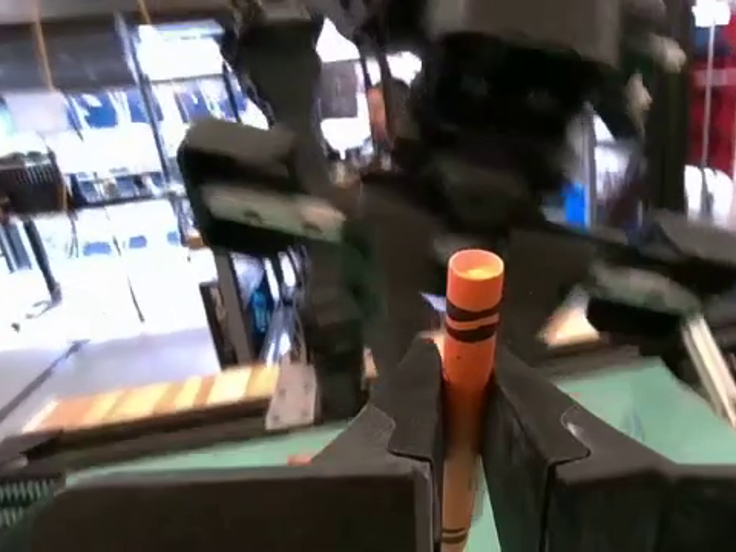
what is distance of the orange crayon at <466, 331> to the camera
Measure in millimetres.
81
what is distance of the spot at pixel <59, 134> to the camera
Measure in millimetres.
3238
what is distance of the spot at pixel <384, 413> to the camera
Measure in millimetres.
72
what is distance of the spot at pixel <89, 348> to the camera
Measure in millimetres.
2917
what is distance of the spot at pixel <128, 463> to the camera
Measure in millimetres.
515
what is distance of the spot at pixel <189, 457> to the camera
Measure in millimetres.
505
